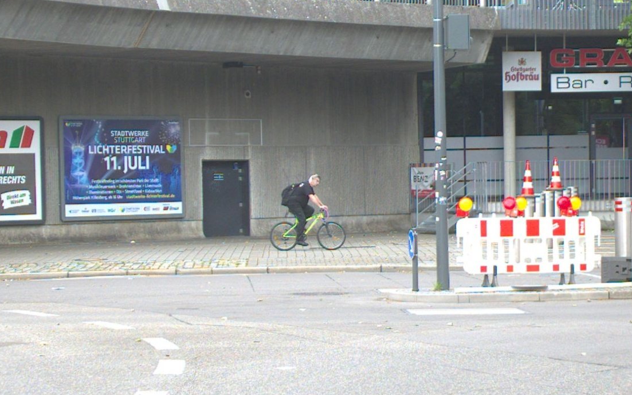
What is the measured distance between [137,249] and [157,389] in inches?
1250

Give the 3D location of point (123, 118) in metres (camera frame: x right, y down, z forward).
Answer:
(-5.09, -2.07, 52.17)

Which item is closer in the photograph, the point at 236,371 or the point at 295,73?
the point at 236,371

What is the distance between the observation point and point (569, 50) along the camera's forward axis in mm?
58540

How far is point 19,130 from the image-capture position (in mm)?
50427

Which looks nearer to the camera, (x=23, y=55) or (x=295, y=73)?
(x=23, y=55)

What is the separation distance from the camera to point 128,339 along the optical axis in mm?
21380

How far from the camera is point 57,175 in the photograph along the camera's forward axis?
51050 millimetres

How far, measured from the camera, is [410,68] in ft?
183

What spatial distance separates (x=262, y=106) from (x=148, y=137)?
12.5ft

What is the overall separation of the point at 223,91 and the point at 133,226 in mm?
4638

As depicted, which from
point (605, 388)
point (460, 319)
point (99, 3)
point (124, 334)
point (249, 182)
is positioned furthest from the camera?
point (249, 182)

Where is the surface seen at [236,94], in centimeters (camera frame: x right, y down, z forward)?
(-220, -283, 5436)

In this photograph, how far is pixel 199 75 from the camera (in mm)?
53627

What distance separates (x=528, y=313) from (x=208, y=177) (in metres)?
28.7

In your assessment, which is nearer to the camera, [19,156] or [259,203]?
[19,156]

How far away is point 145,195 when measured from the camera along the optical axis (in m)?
52.5

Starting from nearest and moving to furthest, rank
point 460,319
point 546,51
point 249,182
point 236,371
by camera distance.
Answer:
1. point 236,371
2. point 460,319
3. point 249,182
4. point 546,51

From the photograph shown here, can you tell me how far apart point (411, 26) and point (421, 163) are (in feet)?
24.6

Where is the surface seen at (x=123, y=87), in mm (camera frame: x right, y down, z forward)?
(-5104, -2904, 52307)

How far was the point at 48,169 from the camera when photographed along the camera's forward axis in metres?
50.9

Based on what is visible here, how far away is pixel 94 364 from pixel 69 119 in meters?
33.7

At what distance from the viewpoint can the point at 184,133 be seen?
53219mm
